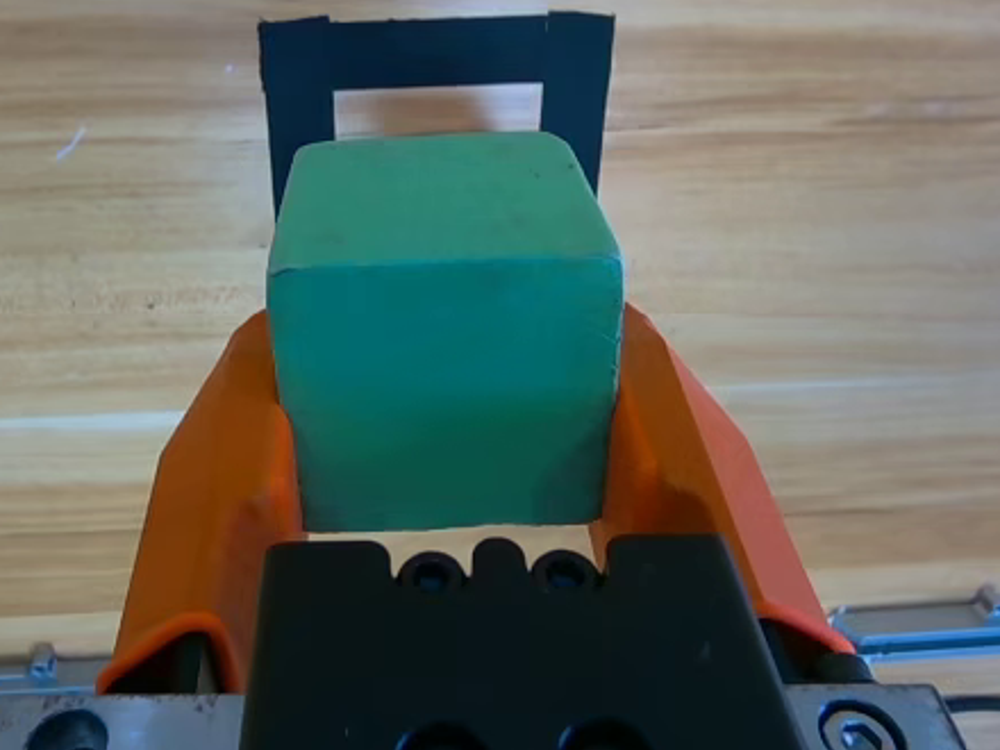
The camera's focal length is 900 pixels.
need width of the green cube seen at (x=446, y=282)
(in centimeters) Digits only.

4.2

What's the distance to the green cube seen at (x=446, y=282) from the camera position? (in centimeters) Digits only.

10.6

